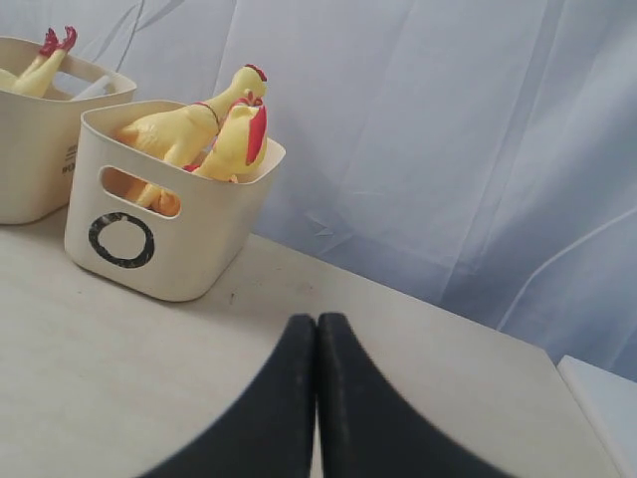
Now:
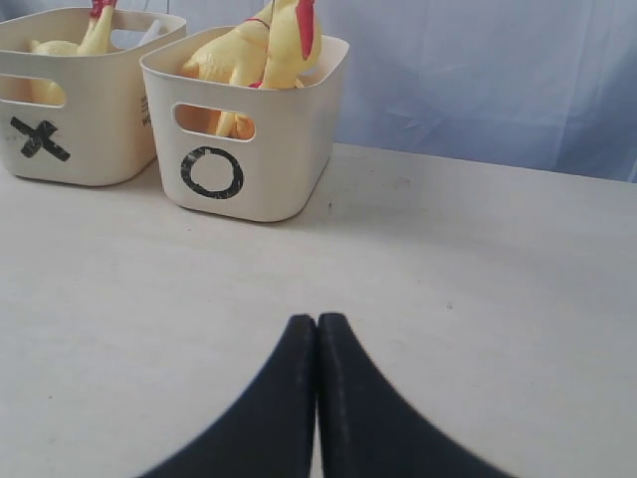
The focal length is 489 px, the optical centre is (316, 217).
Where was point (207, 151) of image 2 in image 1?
[124, 218]
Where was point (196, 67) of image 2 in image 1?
[135, 133]
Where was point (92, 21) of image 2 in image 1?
[38, 58]
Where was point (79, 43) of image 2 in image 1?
[18, 75]
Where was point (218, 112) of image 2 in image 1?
[145, 182]
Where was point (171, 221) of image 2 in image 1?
[62, 278]
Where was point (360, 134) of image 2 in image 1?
[275, 230]
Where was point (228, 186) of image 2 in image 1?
[135, 256]
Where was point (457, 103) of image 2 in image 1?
[368, 224]
